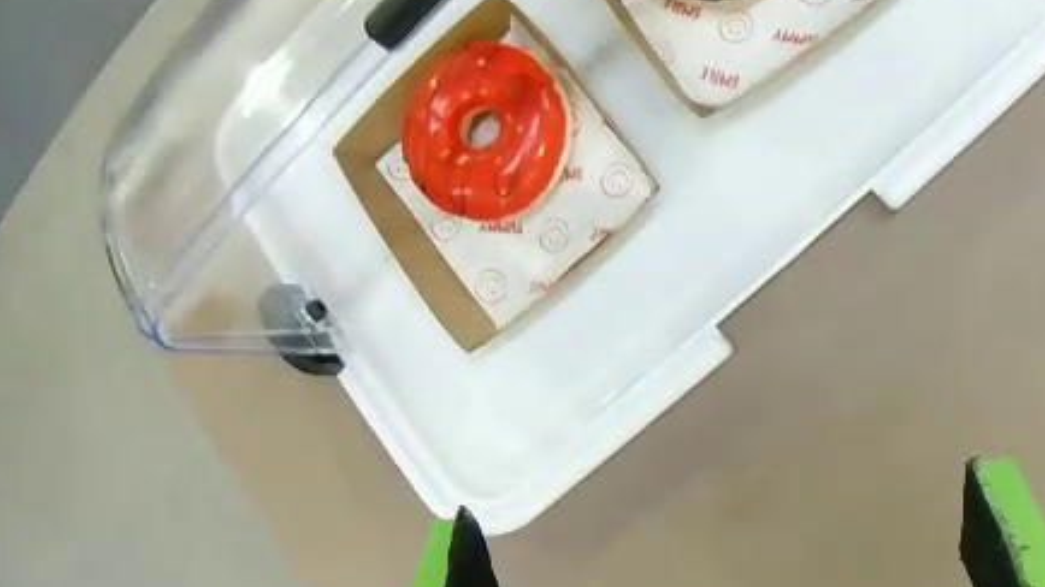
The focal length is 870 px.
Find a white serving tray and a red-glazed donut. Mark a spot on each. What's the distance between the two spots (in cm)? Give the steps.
White serving tray: pixel (492, 431), depth ≈ 45.3 cm
Red-glazed donut: pixel (492, 87), depth ≈ 43.1 cm
Offset across the image ≈ 17.9 cm
Depth offset = 45.3 - 43.1 = 2.2 cm
Total distance = √(offset across the image² + depth offset²) = √(17.9² + 2.2²) = 18.0 cm
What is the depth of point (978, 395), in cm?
39.9
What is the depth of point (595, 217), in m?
0.442
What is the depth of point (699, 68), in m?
0.425
